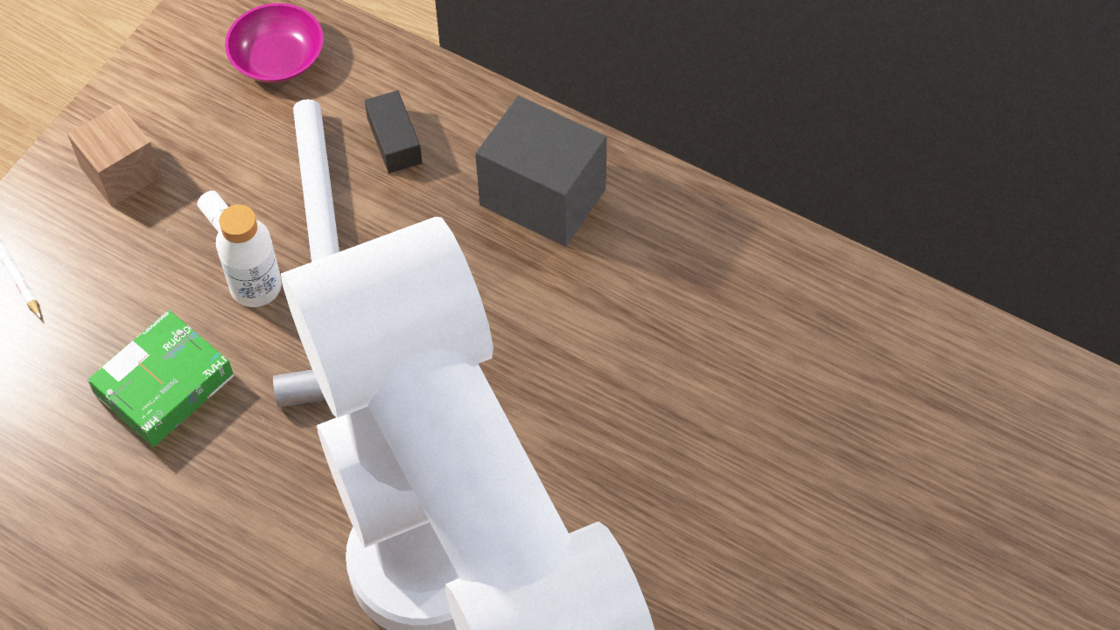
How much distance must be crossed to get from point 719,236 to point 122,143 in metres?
0.533

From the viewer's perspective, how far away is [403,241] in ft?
3.621

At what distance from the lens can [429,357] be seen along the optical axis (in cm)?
109.1

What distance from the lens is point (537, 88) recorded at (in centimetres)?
242.7

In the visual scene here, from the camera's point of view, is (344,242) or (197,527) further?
(344,242)

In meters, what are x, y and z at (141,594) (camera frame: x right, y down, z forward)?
(-0.332, 0.222, 1.485)

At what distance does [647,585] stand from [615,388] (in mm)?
180

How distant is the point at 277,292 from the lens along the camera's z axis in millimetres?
1624

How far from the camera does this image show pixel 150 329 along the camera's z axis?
1.577 metres

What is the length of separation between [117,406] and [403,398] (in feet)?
1.731

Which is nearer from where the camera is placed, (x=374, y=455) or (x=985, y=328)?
(x=374, y=455)

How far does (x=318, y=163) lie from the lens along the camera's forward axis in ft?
5.471

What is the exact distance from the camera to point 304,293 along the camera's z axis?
1.080 meters

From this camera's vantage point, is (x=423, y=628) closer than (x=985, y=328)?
Yes

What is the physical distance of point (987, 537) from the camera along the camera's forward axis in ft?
4.931

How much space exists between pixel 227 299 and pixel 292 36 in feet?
0.951

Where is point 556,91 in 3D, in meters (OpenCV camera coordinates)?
(-0.004, -0.288, 2.408)
